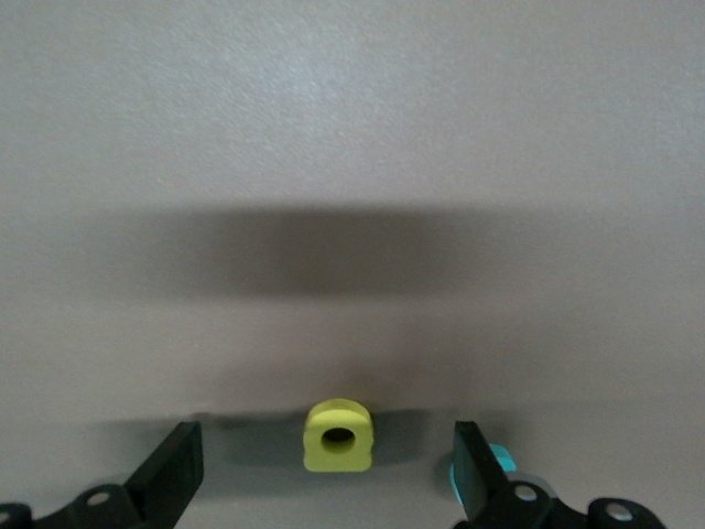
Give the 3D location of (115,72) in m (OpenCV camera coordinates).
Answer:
(-0.070, -0.058, 0.124)

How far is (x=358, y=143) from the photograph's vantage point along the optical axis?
0.435 ft

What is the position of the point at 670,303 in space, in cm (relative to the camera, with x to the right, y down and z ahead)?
(11.3, 1.2, 15.2)

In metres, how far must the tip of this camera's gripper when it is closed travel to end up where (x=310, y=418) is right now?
0.020

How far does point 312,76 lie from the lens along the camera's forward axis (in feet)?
0.417

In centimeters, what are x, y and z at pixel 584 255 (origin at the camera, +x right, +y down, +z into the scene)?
(7.8, -0.5, 14.6)

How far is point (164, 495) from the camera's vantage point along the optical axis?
0.121 metres

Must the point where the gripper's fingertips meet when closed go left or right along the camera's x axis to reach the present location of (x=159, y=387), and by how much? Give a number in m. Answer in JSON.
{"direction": "left", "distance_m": 0.058}

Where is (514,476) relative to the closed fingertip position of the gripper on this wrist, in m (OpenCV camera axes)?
(0.072, 0.018, 0.000)

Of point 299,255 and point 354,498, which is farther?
point 354,498

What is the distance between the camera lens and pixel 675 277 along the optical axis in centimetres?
15.0

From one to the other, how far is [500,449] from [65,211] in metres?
0.170

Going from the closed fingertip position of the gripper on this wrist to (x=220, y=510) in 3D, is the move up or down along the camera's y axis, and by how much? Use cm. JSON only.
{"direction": "down", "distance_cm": 2.9}

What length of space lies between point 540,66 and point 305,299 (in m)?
0.104

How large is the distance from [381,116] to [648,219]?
0.320 feet

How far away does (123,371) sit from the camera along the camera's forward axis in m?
0.145

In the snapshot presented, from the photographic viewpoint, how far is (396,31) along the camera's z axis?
0.126 meters

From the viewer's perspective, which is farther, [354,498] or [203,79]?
[354,498]

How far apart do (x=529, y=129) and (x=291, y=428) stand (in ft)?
0.426

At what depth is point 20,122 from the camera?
0.410 feet

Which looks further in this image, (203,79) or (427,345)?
(427,345)

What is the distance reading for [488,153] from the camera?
13.6cm

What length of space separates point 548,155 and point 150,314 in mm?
140

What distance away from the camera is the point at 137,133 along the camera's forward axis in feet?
0.419

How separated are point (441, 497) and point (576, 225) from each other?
0.372 ft
